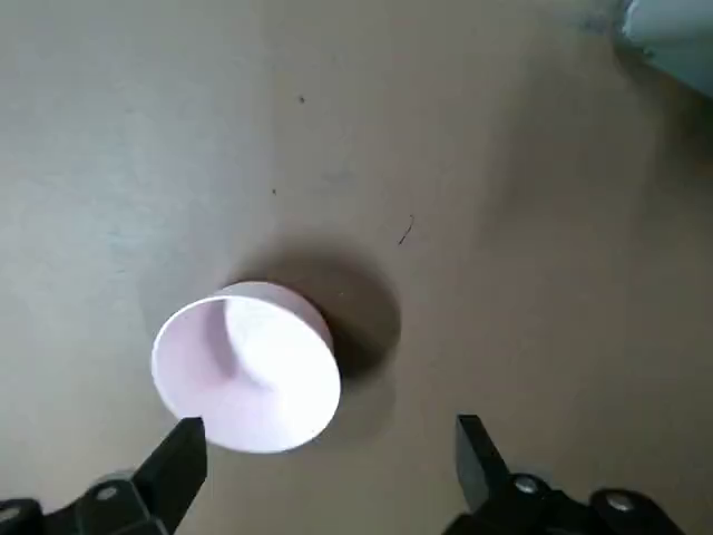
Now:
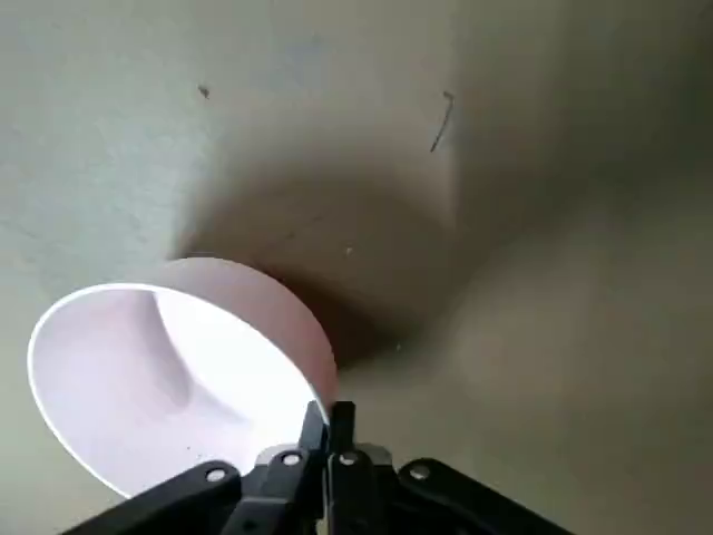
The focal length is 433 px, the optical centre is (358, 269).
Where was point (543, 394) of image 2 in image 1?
[451, 402]
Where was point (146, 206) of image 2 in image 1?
[216, 248]
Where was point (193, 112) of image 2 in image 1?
[263, 200]
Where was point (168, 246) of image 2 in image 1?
[224, 275]
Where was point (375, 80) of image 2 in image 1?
[373, 202]
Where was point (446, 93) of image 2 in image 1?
[411, 215]
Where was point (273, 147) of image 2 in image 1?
[307, 227]
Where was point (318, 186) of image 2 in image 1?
[329, 253]
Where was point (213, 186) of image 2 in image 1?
[264, 243]
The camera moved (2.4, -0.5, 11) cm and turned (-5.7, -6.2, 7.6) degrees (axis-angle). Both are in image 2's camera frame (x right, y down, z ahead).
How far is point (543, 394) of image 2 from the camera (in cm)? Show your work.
In image 1: (451, 402)
Lens distortion: small
Corrected for the turn = (451, 402) rotated by (5.7, 6.2, -7.6) degrees = (513, 343)
Shift in y = 343 − 394 = -51 px
Pixels from centre = 343 − 269 = 74 px
Depth = (focal length × move down − pixels from centre × move ahead) ÷ shift = (433 × (-0.5) − 74 × 11) ÷ (-51) = (-216.5 − 814) ÷ (-51) = -1030.5 ÷ (-51) = 20.2 cm
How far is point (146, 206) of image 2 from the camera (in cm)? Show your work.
In image 1: (216, 248)
Lens distortion: small
Corrected for the turn = (216, 248) rotated by (5.7, 6.2, -7.6) degrees = (261, 221)
Shift in x = 261 − 146 = 115 px
Pixels from centre = 261 − 358 = -97 px
Depth = (focal length × move right − pixels from centre × move ahead) ÷ shift = (433 × 2.4 − (-97) × 11) ÷ 115 = (1039.2 − (-1067)) ÷ 115 = 2106.2 ÷ 115 = 18.3 cm
